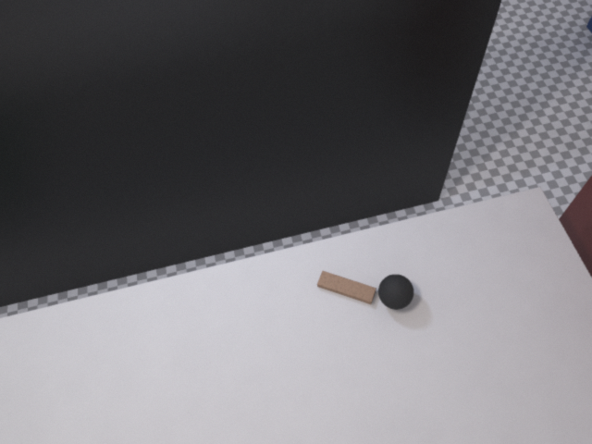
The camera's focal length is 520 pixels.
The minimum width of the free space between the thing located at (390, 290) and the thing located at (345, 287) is 0.9 cm.
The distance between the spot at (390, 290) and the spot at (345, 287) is 9.8 cm.
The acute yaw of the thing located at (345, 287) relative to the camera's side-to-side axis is 21°.
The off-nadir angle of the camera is 29°.
